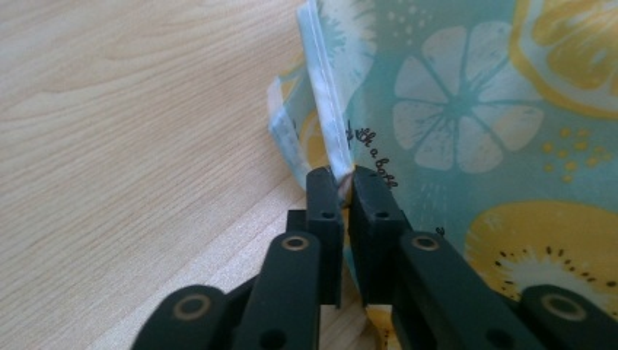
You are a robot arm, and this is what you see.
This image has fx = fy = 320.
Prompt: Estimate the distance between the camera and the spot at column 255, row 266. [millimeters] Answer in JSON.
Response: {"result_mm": 122}

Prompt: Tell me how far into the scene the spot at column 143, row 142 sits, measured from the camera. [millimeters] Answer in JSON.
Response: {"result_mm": 136}

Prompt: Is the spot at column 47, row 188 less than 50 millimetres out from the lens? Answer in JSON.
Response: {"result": false}

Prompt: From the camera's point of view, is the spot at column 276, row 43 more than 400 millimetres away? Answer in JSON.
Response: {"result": false}

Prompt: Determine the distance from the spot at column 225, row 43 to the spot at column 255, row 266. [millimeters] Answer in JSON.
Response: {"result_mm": 108}

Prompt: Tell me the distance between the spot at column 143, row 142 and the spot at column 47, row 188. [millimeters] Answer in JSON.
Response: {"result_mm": 41}

